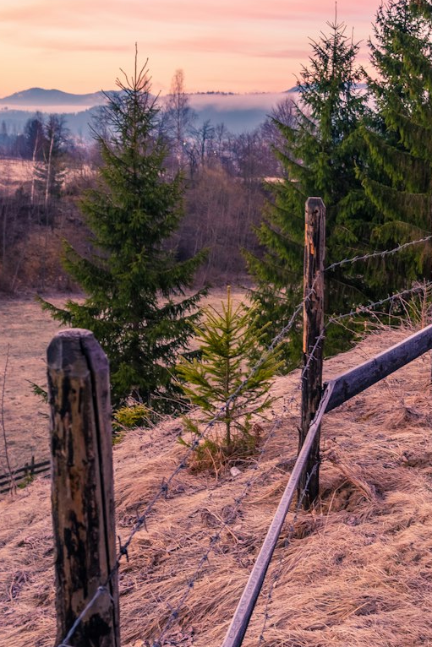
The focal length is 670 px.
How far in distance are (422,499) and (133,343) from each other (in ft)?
43.7

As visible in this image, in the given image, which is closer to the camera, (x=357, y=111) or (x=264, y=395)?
(x=264, y=395)

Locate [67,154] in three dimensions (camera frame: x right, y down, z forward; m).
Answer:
(-14.76, -17.12, 68.02)

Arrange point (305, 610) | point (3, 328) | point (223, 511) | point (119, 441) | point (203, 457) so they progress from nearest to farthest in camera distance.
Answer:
1. point (305, 610)
2. point (223, 511)
3. point (203, 457)
4. point (119, 441)
5. point (3, 328)

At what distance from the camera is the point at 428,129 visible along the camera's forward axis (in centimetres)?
1622

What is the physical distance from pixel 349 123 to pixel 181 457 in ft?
52.7

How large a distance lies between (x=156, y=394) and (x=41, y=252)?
36608 mm

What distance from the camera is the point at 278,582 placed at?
393 cm

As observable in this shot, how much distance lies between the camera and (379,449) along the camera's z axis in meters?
5.46

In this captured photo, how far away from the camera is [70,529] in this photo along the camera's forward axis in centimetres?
163

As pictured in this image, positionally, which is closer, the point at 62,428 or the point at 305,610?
the point at 62,428

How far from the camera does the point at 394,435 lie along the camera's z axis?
5.73 metres

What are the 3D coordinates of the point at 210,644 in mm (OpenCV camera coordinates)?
(-16, 1643, 3608)

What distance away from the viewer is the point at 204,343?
253 inches

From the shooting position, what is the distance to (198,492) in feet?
18.4

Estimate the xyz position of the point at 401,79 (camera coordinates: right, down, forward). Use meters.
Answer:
(4.82, -6.37, 16.60)

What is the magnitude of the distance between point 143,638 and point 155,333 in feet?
44.6

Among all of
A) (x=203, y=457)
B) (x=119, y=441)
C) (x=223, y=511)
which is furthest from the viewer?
(x=119, y=441)

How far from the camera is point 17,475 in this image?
19706mm

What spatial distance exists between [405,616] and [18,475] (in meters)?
17.8

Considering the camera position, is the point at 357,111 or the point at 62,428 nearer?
the point at 62,428

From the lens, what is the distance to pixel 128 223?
17.4 metres

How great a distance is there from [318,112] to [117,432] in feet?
44.2
